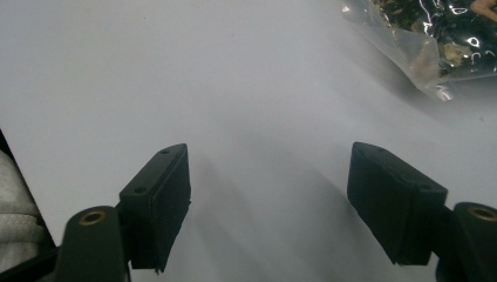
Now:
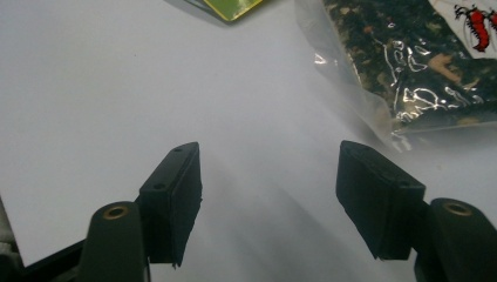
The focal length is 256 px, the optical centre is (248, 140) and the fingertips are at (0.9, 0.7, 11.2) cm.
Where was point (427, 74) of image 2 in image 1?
[469, 18]
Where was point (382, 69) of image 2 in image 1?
[417, 16]
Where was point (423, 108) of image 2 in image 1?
[466, 55]
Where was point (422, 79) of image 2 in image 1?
[464, 23]
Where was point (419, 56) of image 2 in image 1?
[459, 0]
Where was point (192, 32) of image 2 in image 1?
out of view
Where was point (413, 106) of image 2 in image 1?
[454, 52]
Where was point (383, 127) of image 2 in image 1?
[422, 75]
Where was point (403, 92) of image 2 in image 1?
[443, 38]
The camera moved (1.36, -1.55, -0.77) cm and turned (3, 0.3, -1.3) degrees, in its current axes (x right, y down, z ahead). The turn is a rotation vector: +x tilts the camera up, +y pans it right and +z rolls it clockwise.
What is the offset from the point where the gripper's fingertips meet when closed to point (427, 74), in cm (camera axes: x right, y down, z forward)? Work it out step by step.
Same point in image 1: (469, 18)
Lens distortion: small
With the camera's turn undone = (469, 18) rotated by (-3, -0.3, 1.3) degrees = (464, 39)
Disparity in x = 464 - 427 = 37 px
Pixels from centre = 464 - 248 = 216 px
Depth = (focal length × move right - pixels from centre × move ahead) / disparity = (256 × 1.36 - 216 × (-0.77)) / 37 = (348.16 - (-166.32)) / 37 = 514.48 / 37 = 13.9 cm
Right of the camera ≈ 9.9 cm
Down from the camera ≈ -3.6 cm
From the fingertips = (right, down, depth) - fingertips = (9.9, -3.6, 13.9) - (0.9, 0.7, 11.2) = (9.0, -4.3, 2.7) cm
If I closed now, would that point be between the fingertips? no
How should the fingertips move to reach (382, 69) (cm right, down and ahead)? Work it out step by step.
Same point in image 1: (417, 16)
Lens distortion: small
With the camera's turn undone = (417, 16) rotated by (-3, -0.3, 1.3) degrees = (414, 36)
Disparity in y = 36 - 69 = -33 px
Pixels from centre = 36 - 140 = -104 px
Depth = (focal length × move down - pixels from centre × move ahead) / disparity = (256 × (-1.55) - (-104) × (-0.77)) / (-33) = (-396.8 - 80.08) / (-33) = -476.88 / (-33) = 14.5 cm
Right of the camera = (x - centre x) × depth / focal length = (382 - 248) × 14.5 / 256 = 7.6 cm
Down from the camera = (y - centre y) × depth / focal length = (69 - 140) × 14.5 / 256 = -4.0 cm
From the fingertips = (right, down, depth) - fingertips = (7.6, -4.0, 14.5) - (0.9, 0.7, 11.2) = (6.7, -4.7, 3.3) cm
If I closed now, would that point be between the fingertips? no
